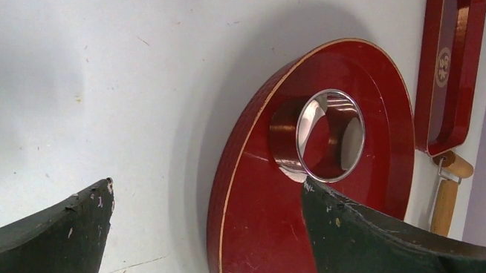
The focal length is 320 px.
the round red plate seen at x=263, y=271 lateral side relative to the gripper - right
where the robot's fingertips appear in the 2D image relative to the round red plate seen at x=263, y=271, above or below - above
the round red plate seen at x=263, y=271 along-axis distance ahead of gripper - 1.4 centimeters
